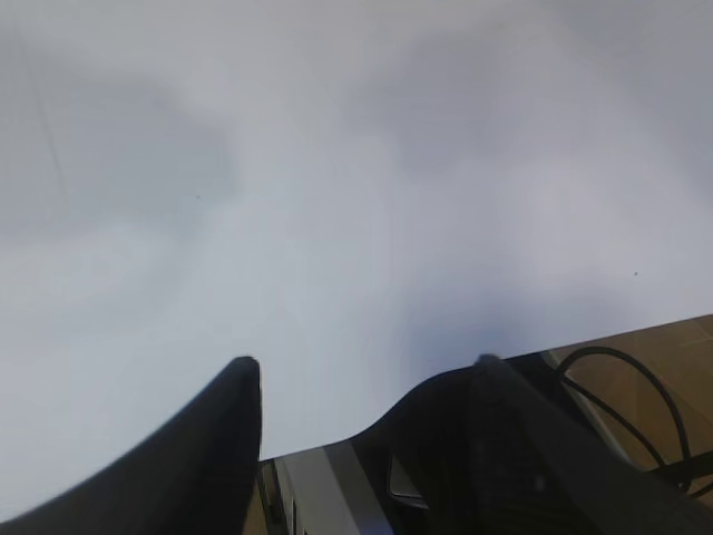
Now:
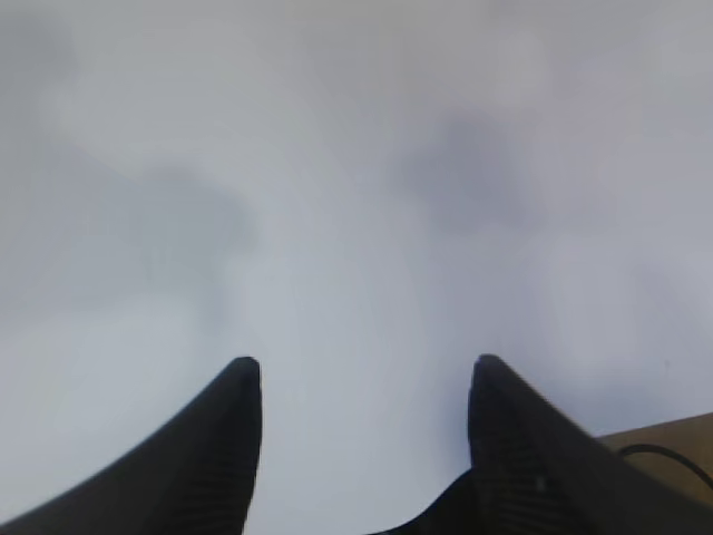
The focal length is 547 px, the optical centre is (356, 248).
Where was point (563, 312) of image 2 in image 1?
[523, 219]
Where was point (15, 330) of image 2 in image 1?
out of view
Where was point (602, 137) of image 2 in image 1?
[583, 17]
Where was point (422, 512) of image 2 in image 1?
[366, 423]
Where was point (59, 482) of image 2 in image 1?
out of view
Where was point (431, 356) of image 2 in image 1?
[380, 267]
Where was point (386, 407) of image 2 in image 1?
[329, 321]
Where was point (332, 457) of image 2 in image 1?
[271, 374]
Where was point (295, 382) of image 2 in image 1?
[228, 297]
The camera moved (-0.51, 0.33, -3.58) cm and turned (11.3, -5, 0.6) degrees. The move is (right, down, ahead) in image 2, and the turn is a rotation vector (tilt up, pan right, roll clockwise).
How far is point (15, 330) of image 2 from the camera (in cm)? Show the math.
Match in image 1: out of view, so can't triangulate
Depth ~ 25.8 cm
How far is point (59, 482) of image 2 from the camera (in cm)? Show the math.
Match in image 1: out of view, so can't triangulate
Depth ~ 26.1 cm
